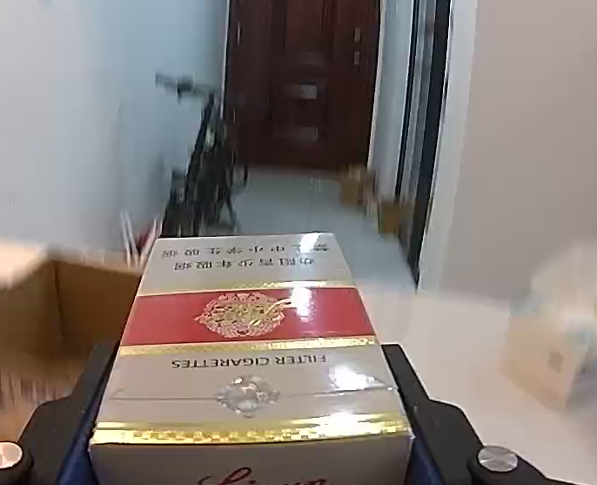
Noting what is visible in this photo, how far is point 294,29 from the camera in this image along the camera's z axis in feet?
12.975

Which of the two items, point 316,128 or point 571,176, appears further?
point 316,128

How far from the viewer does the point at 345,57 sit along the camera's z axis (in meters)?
4.010

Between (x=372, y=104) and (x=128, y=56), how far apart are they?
247.1 centimetres

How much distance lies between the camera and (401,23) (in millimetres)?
3263

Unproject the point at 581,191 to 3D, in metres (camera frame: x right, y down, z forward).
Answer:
(0.941, -0.157, 1.590)

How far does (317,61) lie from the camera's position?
4.031 metres

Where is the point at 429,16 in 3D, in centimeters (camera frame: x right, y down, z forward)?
(71.7, -118.3, 260.5)

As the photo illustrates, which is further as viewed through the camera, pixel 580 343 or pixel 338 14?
pixel 338 14

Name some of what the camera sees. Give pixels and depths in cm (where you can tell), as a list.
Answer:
- white tabletop (464, 401)
- tissue box (568, 349): 41.9 cm

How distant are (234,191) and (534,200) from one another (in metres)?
2.432

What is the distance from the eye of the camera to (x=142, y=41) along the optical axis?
2.164 m

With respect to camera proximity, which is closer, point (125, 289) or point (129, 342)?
point (129, 342)

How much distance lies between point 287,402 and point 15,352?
0.324 m

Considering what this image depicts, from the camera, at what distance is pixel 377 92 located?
4.005 m

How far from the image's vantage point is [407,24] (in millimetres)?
3116

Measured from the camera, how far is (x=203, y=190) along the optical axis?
2442mm

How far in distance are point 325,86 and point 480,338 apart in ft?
12.453
